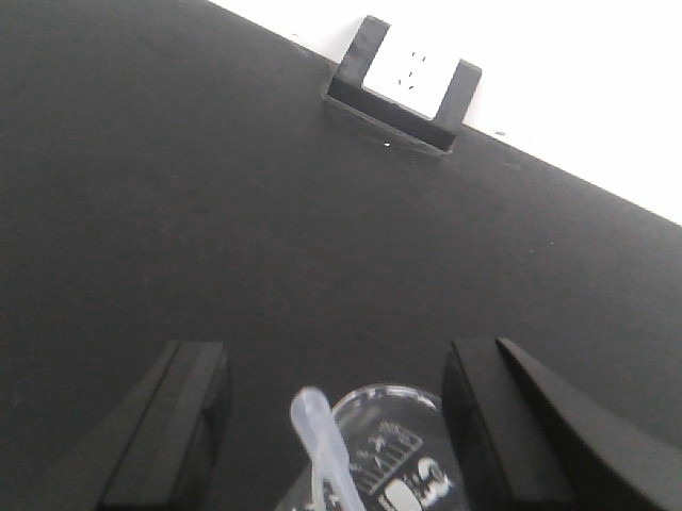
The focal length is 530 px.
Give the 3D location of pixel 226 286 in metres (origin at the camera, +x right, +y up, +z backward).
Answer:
(-0.072, -0.030, -0.333)

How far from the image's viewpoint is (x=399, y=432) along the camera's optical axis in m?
0.214

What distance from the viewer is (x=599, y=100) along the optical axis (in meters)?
0.569

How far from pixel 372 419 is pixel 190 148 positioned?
287 millimetres

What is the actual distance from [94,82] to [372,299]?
0.290 m

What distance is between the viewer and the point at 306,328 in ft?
1.088

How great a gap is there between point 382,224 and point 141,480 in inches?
14.55

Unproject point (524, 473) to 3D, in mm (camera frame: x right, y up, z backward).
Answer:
(27, -35, -78)

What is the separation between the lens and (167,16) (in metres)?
0.561

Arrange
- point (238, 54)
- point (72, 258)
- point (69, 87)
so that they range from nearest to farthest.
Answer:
point (72, 258) < point (69, 87) < point (238, 54)

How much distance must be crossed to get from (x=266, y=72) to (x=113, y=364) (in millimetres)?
366

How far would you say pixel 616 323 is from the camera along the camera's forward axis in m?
0.451

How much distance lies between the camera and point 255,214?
0.390 metres

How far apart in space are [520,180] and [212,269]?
0.373 metres

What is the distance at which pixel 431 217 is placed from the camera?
18.38 inches

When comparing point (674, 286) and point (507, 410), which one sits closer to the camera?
point (507, 410)

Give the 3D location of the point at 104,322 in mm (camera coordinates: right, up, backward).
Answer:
(-128, -45, -287)

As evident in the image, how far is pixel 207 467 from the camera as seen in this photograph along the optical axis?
3.82 inches

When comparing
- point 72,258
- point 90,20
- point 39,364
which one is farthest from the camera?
point 90,20

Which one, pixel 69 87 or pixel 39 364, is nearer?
pixel 39 364

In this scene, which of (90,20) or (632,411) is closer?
(632,411)

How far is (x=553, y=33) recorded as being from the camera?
0.543m

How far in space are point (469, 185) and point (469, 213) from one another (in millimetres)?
47
